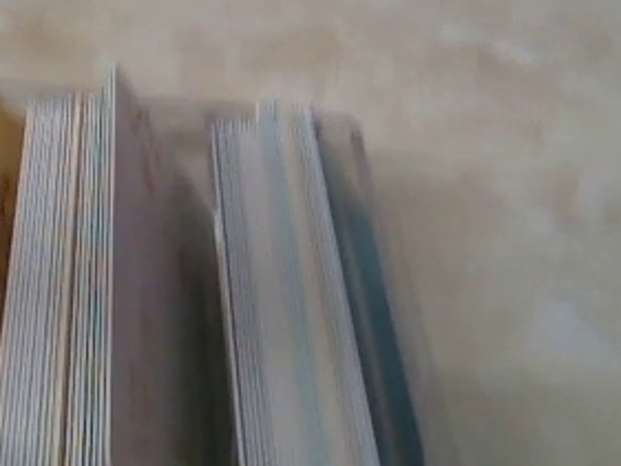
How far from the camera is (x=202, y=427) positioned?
15.1 cm

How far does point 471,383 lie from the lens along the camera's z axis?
21.0 cm

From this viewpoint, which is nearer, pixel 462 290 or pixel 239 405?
pixel 239 405

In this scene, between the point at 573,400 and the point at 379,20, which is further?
the point at 379,20

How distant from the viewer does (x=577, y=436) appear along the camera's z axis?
0.204m

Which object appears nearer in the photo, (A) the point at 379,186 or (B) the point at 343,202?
(B) the point at 343,202

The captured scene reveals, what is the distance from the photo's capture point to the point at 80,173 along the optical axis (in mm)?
149

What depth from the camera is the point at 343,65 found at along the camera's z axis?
281mm

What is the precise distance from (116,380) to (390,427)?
46mm

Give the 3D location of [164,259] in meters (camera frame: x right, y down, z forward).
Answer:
(-0.027, 0.005, 0.161)

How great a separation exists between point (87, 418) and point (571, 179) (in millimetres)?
177

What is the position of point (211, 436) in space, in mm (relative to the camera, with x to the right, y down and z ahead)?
(-18, 36, 154)

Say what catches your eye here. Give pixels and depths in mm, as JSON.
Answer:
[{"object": "credit cards", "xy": [104, 321], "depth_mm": 130}]

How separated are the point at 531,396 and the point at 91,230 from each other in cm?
11.7

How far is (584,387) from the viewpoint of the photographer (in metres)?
0.212

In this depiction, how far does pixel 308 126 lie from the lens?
180 mm

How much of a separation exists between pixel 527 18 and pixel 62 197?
0.689 feet

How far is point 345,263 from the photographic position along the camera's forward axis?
0.159 metres
